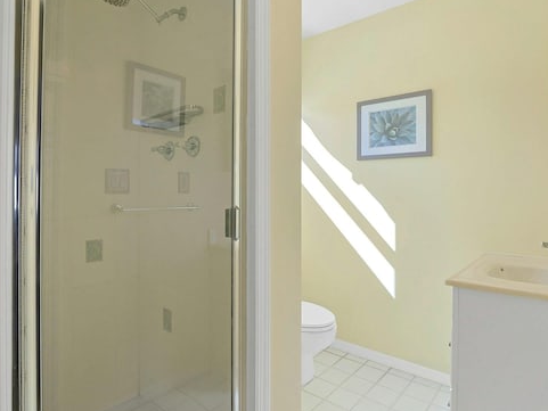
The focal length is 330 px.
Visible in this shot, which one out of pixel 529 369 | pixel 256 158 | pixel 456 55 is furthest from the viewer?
pixel 456 55

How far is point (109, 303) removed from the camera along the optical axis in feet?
4.14

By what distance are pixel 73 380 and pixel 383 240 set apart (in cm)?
201

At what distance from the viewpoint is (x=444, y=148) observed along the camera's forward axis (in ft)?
7.11

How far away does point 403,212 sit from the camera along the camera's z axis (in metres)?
2.34

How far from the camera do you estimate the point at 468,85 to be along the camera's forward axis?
2.07 metres

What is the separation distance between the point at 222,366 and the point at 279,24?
3.80 feet

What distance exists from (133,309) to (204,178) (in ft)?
1.90

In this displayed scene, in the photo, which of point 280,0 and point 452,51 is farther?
point 452,51

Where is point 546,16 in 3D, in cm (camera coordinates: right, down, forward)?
(154, -107, 181)

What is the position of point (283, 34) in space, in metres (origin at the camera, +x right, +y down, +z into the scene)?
(0.03, -0.55, 1.08)

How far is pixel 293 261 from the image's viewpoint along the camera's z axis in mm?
1115

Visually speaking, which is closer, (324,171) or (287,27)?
(287,27)

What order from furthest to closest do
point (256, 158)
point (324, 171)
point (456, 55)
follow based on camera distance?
point (324, 171) > point (456, 55) > point (256, 158)

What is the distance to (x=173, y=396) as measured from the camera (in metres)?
1.32

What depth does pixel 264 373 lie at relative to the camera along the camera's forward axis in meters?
1.01

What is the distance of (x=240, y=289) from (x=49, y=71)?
768 mm

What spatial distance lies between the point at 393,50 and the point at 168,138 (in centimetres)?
190

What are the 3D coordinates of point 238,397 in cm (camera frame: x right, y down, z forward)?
(-11, 61, 105)

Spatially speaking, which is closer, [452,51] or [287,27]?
[287,27]

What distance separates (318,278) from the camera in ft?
9.45

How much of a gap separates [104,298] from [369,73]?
2.31 metres

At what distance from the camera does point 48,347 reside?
34.1 inches
